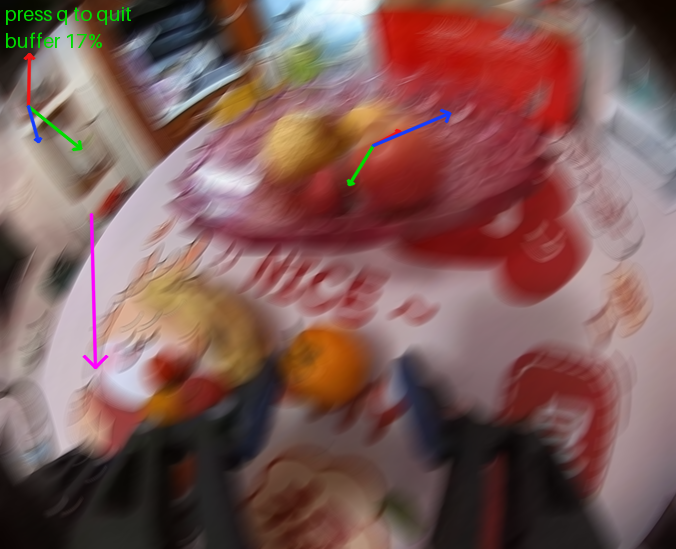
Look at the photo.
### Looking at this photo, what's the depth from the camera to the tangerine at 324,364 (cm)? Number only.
10.1

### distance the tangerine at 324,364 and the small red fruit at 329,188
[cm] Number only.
11.5

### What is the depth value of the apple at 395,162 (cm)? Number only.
12.9

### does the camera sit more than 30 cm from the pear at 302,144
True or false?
False

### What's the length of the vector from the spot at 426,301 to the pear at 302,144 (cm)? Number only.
13.6

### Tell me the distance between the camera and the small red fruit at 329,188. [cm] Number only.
16.2

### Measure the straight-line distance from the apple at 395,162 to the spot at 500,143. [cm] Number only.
9.2

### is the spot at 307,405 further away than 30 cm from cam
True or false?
False

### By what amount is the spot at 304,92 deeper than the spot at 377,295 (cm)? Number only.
7.2

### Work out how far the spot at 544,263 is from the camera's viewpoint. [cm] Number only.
13.2

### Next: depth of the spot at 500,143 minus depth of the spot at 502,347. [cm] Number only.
2.0

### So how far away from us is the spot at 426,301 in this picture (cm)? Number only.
13.9

